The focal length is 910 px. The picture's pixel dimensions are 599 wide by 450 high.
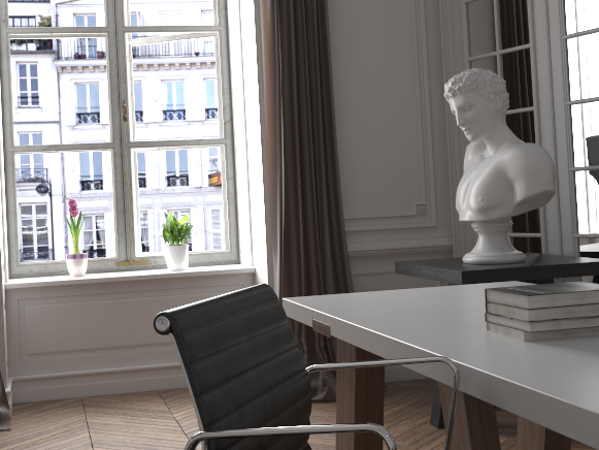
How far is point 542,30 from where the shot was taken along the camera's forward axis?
4798 mm

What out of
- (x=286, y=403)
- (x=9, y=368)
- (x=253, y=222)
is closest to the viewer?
(x=286, y=403)

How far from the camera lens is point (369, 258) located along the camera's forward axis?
5422 millimetres

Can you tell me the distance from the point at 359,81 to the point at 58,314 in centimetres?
223

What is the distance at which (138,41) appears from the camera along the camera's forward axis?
241 inches

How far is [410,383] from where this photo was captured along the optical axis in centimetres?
537

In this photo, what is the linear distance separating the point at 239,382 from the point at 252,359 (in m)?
0.09

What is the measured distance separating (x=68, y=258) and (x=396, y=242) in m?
1.95

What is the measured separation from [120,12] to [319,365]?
419 cm

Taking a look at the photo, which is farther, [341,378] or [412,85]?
[412,85]

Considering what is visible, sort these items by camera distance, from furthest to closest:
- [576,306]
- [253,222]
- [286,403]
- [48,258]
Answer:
[48,258], [253,222], [576,306], [286,403]

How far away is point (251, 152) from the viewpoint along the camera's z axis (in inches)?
216

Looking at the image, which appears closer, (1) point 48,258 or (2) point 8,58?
(2) point 8,58

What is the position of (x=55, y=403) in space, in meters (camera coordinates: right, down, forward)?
(-1.39, 1.01, 5.16)

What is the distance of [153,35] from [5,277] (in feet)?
13.1

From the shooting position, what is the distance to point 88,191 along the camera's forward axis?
8.42 m

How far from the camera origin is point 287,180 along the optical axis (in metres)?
5.15

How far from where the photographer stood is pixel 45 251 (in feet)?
27.2

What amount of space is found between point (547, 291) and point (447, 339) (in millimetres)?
254

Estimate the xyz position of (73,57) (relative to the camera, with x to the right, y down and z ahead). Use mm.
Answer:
(-2116, -1571, 8352)

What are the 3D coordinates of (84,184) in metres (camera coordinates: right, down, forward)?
(-2.02, -0.38, 8.40)

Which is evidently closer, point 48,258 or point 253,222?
point 253,222

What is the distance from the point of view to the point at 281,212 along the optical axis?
5097mm
